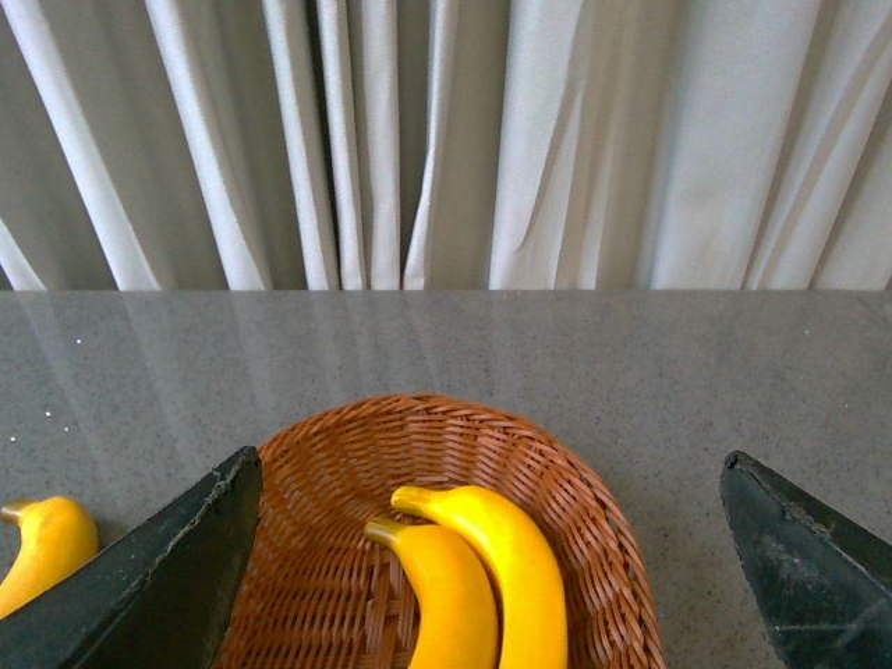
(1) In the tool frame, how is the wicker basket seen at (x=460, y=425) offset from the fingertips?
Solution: Right 0.001 meters, down 0.168 meters, forward 0.221 meters
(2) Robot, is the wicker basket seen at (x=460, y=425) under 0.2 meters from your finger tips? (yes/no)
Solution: No
